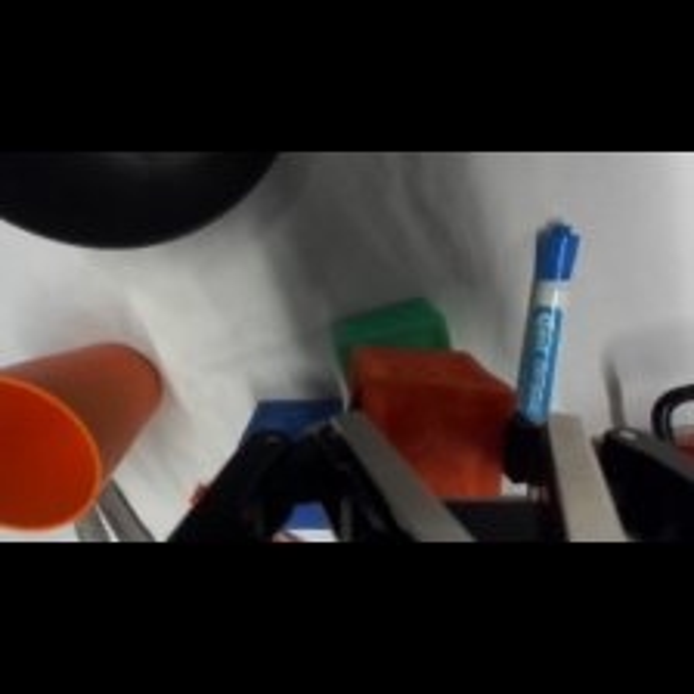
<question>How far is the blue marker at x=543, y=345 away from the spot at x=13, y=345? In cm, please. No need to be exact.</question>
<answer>32 cm</answer>
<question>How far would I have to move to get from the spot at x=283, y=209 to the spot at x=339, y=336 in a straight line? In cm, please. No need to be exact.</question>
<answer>8 cm</answer>
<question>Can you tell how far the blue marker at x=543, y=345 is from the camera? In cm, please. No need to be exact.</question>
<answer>21 cm</answer>
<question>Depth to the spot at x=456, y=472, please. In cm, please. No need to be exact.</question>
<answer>13 cm</answer>
